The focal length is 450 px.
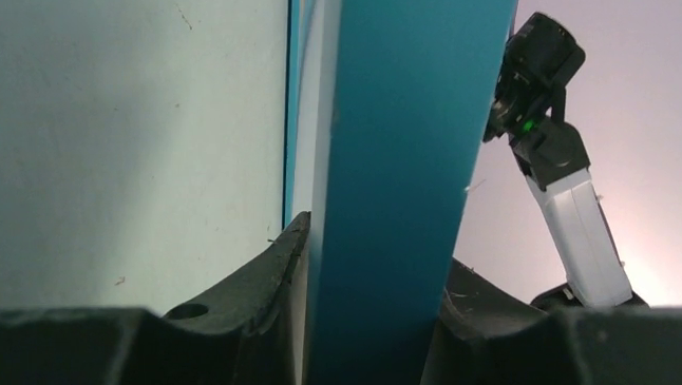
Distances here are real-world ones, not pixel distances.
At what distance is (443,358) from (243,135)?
0.189 m

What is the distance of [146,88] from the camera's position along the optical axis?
4.62 inches

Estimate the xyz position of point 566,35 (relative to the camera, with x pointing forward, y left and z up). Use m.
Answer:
(0.427, -0.223, 0.156)

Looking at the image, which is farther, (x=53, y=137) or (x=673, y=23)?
(x=673, y=23)

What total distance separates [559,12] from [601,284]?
422 mm

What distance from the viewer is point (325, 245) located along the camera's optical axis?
0.222 ft

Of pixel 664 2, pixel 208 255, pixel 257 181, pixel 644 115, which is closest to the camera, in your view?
pixel 208 255

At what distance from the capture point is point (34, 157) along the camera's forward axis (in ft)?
0.258

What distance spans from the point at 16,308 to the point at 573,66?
48.6 cm

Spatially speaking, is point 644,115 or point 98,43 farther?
point 644,115

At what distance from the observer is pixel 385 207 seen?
0.065 meters

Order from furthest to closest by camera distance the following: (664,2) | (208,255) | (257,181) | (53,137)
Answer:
1. (664,2)
2. (257,181)
3. (208,255)
4. (53,137)

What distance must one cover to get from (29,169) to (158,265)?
68 millimetres

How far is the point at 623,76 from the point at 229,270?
744 millimetres

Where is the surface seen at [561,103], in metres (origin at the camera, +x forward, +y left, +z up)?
(0.447, -0.226, 0.091)

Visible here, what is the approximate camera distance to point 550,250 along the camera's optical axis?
851 millimetres

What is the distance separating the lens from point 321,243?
6.9 centimetres

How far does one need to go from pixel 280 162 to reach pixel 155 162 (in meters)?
0.261

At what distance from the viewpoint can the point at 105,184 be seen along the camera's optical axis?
4.04 inches

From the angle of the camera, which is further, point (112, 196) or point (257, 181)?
point (257, 181)

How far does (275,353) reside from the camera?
0.068 metres

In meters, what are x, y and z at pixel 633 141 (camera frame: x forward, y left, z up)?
(0.762, -0.518, 0.089)

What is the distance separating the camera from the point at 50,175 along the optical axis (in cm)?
8.3
